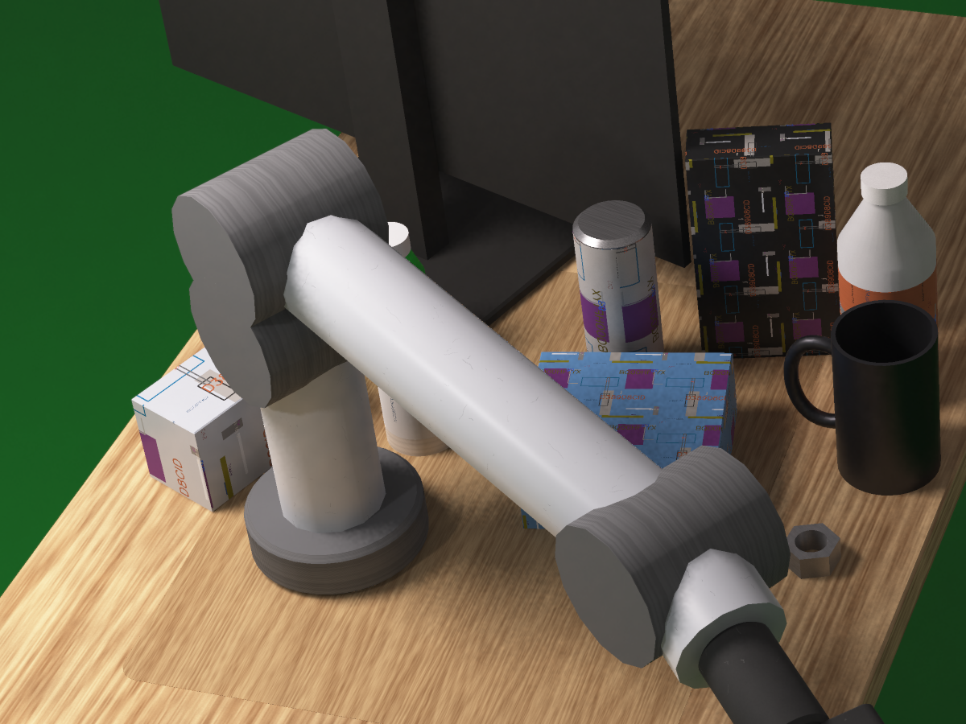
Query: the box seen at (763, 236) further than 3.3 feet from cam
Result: Yes
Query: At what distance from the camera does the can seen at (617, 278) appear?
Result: 6 feet
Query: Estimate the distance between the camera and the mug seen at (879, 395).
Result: 6 feet
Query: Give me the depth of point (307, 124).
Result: 12 feet
